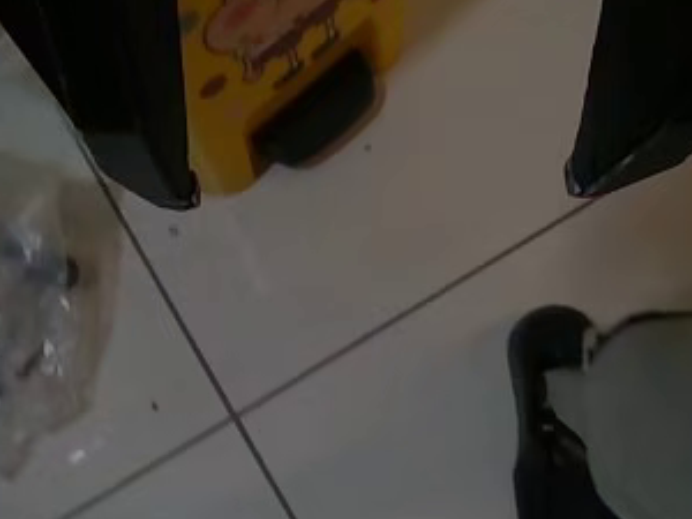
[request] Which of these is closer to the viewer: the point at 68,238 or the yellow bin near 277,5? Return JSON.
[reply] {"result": "yellow bin near 277,5"}
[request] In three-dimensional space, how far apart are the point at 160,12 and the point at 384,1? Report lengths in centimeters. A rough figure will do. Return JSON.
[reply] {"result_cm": 50}
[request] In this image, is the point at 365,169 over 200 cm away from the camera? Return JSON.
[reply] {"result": false}
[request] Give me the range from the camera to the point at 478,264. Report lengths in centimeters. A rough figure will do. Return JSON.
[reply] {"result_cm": 65}
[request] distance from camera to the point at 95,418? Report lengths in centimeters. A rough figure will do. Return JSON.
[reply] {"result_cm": 60}
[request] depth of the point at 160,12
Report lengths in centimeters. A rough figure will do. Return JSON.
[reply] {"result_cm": 8}
